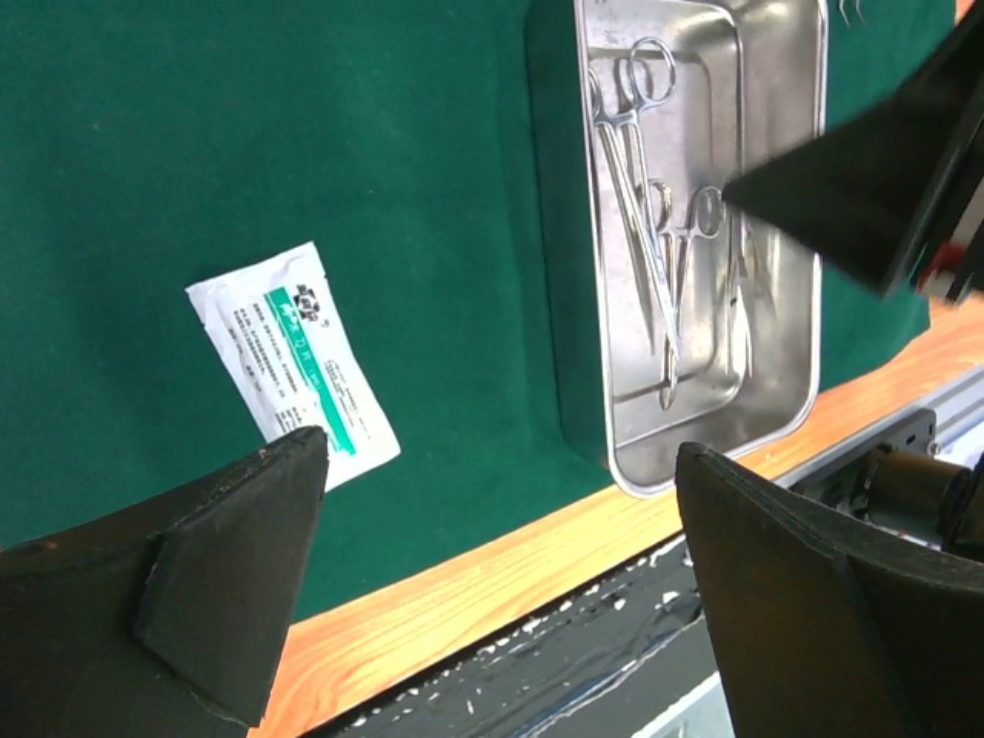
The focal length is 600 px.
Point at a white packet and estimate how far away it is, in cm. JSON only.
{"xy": [268, 314], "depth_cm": 21.9}
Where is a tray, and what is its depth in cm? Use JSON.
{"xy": [746, 100], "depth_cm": 33.2}
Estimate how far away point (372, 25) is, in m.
0.22
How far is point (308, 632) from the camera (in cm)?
25.3
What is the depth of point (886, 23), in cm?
39.0
